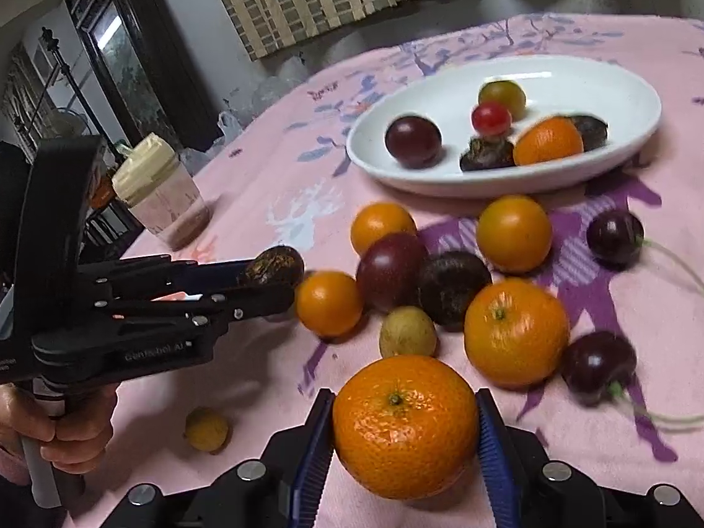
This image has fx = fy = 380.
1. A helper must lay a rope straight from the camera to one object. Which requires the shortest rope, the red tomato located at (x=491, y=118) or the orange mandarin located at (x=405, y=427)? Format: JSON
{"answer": "the orange mandarin"}
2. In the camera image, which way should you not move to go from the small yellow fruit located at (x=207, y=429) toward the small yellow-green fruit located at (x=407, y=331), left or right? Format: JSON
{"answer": "left"}
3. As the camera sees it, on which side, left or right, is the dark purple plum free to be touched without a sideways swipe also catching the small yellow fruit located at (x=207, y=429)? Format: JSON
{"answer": "right"}
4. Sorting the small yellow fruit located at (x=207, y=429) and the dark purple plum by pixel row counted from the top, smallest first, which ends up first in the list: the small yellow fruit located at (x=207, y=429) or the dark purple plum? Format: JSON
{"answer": "the dark purple plum"}
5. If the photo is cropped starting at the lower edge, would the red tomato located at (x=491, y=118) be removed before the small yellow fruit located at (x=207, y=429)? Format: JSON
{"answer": "no"}
